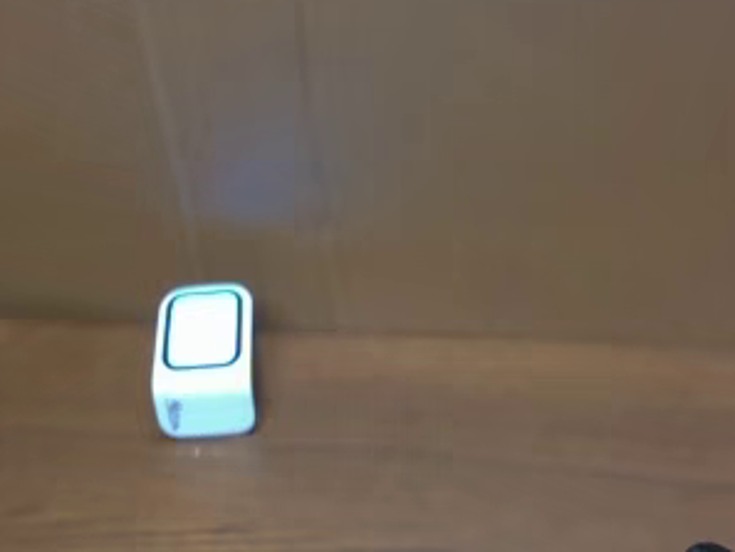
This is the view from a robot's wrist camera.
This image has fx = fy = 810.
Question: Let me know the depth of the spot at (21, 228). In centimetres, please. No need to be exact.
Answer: That's 83 centimetres.

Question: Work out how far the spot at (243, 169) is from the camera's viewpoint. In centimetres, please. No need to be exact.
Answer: I'd estimate 75 centimetres.

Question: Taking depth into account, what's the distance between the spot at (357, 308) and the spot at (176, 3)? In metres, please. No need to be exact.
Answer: Roughly 0.34 metres in a straight line.

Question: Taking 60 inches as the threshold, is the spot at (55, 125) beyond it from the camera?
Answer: no

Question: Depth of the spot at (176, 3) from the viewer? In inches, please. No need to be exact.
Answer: Depth: 26 inches.

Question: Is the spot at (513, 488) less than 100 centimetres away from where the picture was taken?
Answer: yes

